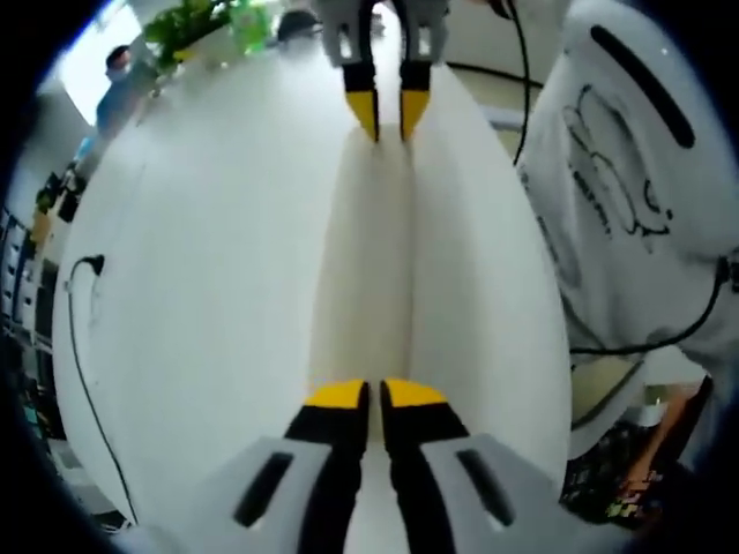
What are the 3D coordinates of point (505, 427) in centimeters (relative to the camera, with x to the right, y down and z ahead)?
(9.0, 10.7, 12.7)

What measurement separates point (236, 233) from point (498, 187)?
0.771 feet

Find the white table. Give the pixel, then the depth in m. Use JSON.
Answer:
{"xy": [208, 266], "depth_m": 0.175}

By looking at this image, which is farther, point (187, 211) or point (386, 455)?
point (187, 211)

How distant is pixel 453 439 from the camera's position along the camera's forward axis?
2.38 inches

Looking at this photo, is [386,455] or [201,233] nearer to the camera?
[386,455]

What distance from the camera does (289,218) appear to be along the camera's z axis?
7.28 inches

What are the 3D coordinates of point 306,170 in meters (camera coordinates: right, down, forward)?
(-0.065, -0.096, 0.201)

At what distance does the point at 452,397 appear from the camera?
0.138 meters

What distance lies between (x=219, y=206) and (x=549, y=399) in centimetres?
33.4

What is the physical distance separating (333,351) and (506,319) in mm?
119

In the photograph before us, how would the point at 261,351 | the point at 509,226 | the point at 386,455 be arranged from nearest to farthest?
the point at 386,455 → the point at 261,351 → the point at 509,226

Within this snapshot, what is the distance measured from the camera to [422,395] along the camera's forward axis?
0.288 feet

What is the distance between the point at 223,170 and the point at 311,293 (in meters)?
0.188

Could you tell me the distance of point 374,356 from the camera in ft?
0.398

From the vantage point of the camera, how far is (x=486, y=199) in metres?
0.184

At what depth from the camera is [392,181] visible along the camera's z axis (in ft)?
0.511

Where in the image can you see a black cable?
(76, 338)

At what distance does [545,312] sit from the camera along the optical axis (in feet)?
0.497
